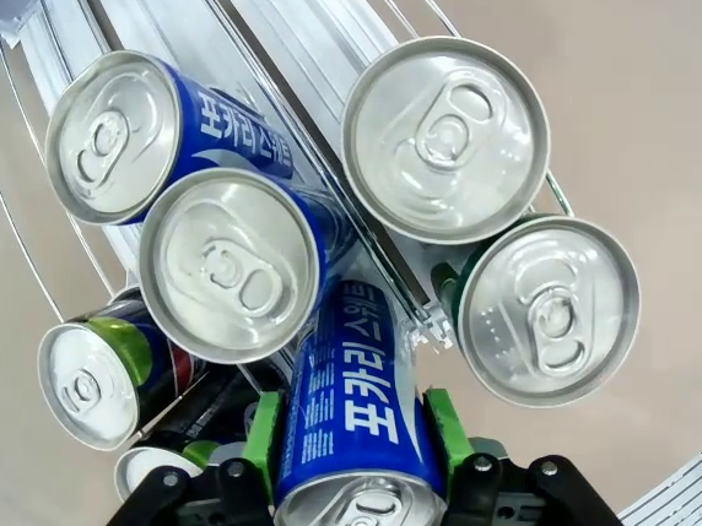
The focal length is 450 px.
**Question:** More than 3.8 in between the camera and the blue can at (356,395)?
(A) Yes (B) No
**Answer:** (A)

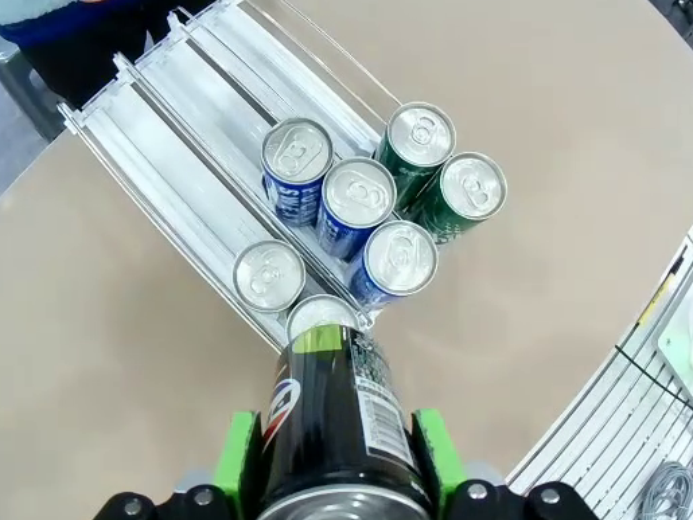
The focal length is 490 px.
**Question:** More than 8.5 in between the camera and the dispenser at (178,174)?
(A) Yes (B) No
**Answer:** (A)

